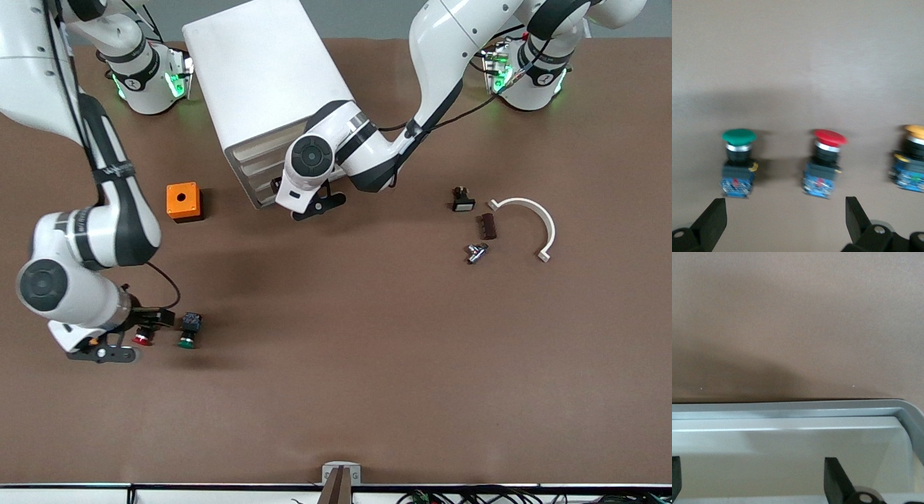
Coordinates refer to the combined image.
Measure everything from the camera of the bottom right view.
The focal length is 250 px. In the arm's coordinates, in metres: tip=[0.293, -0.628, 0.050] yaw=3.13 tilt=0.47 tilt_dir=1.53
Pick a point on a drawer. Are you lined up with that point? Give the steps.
Drawer: at (747, 433)
Where the gripper would land: (754, 438)
Error right in the picture ≈ -0.006 m
Error up in the picture ≈ 0.005 m
Picture right, in the arm's axes = (cos(yaw), sin(yaw)) = (cos(3.13), sin(3.13)) = (-1.000, 0.012)
Picture up, in the arm's axes = (-sin(yaw), cos(yaw)) = (-0.012, -1.000)
Move = error right × picture right + error up × picture up = -0.006 × (-1.000, 0.012) + 0.005 × (-0.012, -1.000) = (0.006, -0.005) m
New position = tip + move = (0.293, -0.628) + (0.006, -0.005) = (0.299, -0.633) m
Length of the move = √(0.006² + (-0.005)²) = 0.008 m
Lined up (within 0.02 m)? 0.008 < 0.02, so yes
